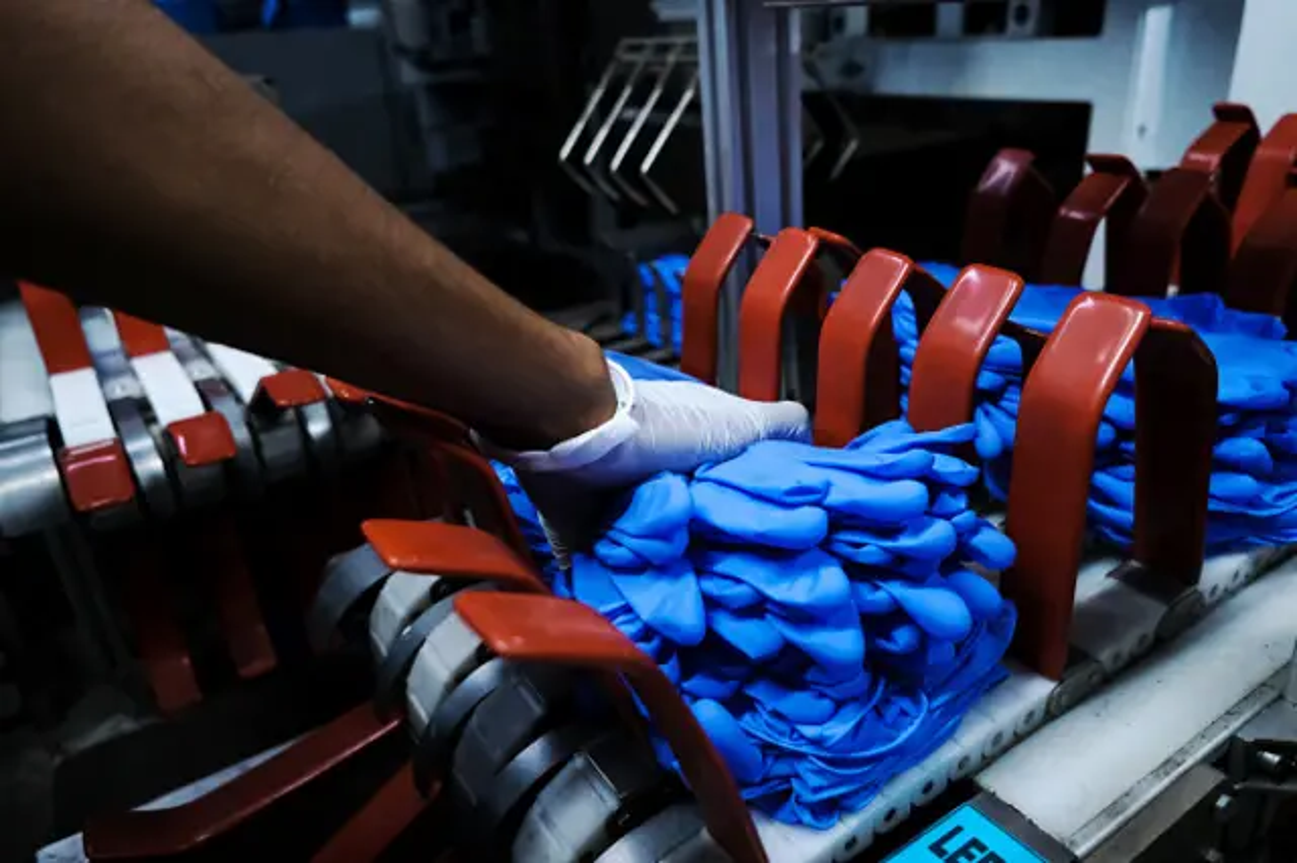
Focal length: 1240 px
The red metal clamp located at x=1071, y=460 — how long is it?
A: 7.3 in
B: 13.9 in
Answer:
A
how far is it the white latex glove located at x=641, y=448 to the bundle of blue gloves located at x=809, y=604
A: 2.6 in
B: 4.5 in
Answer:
B
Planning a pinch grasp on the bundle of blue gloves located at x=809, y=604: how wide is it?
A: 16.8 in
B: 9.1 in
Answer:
B
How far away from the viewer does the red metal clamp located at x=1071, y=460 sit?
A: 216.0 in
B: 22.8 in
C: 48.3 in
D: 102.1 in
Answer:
B
